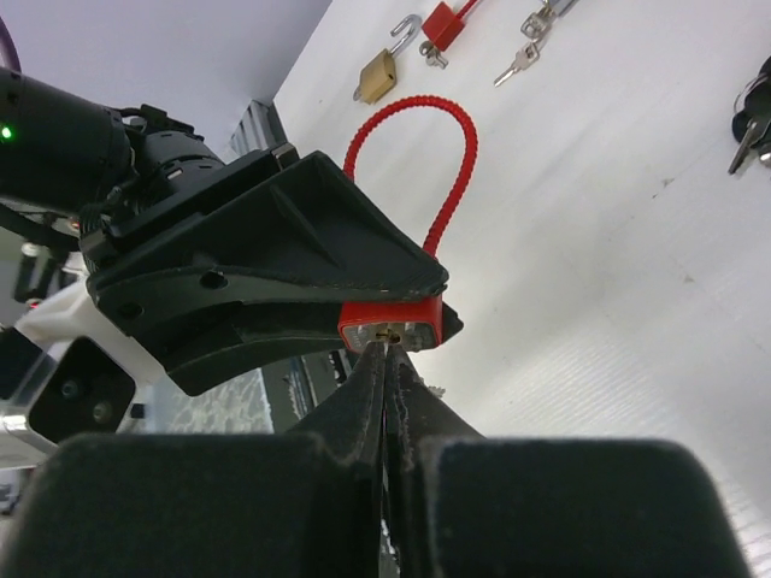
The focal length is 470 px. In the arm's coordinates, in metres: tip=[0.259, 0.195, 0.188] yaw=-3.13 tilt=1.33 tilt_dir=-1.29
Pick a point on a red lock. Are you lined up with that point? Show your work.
Red lock: pixel (442, 27)
Where the gripper would land if lowered vertically: (626, 400)
Offset right in the picture ≈ -0.098 m
Offset up in the picture ≈ 0.346 m
Picture right, in the arm's axes = (cos(yaw), sin(yaw)) = (cos(-3.13), sin(-3.13)) = (-1.000, -0.012)
Picture up, in the arm's axes = (-sin(yaw), cos(yaw)) = (0.012, -1.000)
Move = offset right * picture right + offset up * picture up = -0.098 * (-1.000, -0.012) + 0.346 * (0.012, -1.000) = (0.102, -0.345) m
New position = tip + move = (0.259, 0.195) + (0.102, -0.345) = (0.361, -0.150) m
Length of the move = sqrt(0.102^2 + (-0.345)^2) = 0.360 m
Lined up (within 0.02 m)? 0.360 >= 0.02, so no
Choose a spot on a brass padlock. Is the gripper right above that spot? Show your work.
Brass padlock: pixel (378, 75)
Where the gripper would land if lowered vertically: (626, 400)
Offset right in the picture ≈ -0.185 m
Offset up in the picture ≈ 0.350 m
Picture right, in the arm's axes = (cos(yaw), sin(yaw)) = (cos(-3.13), sin(-3.13)) = (-1.000, -0.012)
Picture up, in the arm's axes = (-sin(yaw), cos(yaw)) = (0.012, -1.000)
Move = offset right * picture right + offset up * picture up = -0.185 * (-1.000, -0.012) + 0.350 * (0.012, -1.000) = (0.189, -0.348) m
New position = tip + move = (0.259, 0.195) + (0.189, -0.348) = (0.448, -0.153) m
Length of the move = sqrt(0.189^2 + (-0.348)^2) = 0.396 m
Lined up (within 0.02 m)? 0.396 >= 0.02, so no
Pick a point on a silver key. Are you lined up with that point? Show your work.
Silver key: pixel (528, 54)
Where the gripper would land if lowered vertically: (626, 400)
Offset right in the picture ≈ -0.027 m
Offset up in the picture ≈ 0.268 m
Picture right, in the arm's axes = (cos(yaw), sin(yaw)) = (cos(-3.13), sin(-3.13)) = (-1.000, -0.012)
Picture up, in the arm's axes = (-sin(yaw), cos(yaw)) = (0.012, -1.000)
Move = offset right * picture right + offset up * picture up = -0.027 * (-1.000, -0.012) + 0.268 * (0.012, -1.000) = (0.030, -0.268) m
New position = tip + move = (0.259, 0.195) + (0.030, -0.268) = (0.289, -0.073) m
Length of the move = sqrt(0.030^2 + (-0.268)^2) = 0.270 m
Lined up (within 0.02 m)? 0.270 >= 0.02, so no
